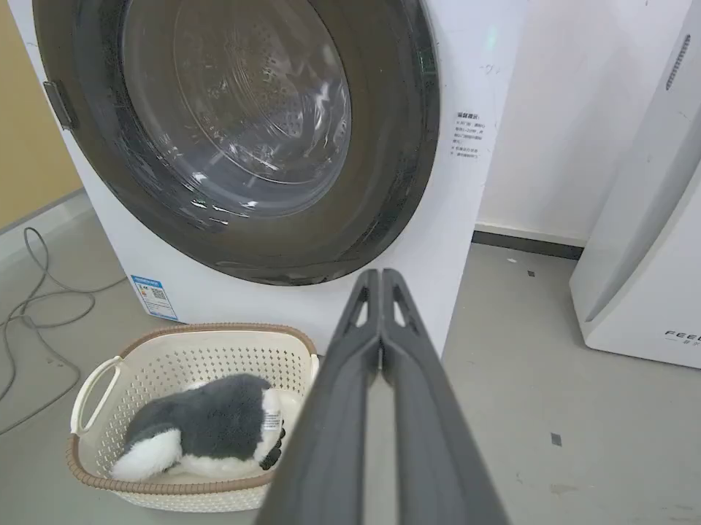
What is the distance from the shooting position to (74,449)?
17.00 inches

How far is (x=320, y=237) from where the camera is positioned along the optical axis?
0.467m

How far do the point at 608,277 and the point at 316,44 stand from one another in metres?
0.636

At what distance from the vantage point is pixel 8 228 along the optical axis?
3.188ft

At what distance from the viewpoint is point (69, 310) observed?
82.7 centimetres

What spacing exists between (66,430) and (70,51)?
57.3 cm

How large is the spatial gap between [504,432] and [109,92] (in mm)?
767

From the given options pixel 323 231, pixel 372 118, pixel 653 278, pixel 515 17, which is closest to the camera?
pixel 515 17

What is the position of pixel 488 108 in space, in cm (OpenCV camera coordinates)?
(13.6, -15.3, 34.4)

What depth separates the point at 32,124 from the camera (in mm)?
963

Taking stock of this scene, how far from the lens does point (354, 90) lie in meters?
0.360

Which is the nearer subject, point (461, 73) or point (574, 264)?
point (461, 73)

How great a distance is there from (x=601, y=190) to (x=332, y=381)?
97.5 cm

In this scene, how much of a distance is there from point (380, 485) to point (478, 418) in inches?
8.07

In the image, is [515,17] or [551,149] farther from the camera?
[551,149]

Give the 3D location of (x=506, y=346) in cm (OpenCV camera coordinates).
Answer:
(32.4, 17.5, 72.7)

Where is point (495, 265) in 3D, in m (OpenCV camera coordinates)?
(0.388, 0.007, 0.940)

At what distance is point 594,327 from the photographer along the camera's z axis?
0.676 metres

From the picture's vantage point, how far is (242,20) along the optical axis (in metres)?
0.402

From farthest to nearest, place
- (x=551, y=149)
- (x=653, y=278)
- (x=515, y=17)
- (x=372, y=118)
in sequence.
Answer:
(x=551, y=149) > (x=653, y=278) > (x=372, y=118) > (x=515, y=17)

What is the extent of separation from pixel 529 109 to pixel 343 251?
60.5cm

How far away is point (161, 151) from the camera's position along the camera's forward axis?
1.689 ft
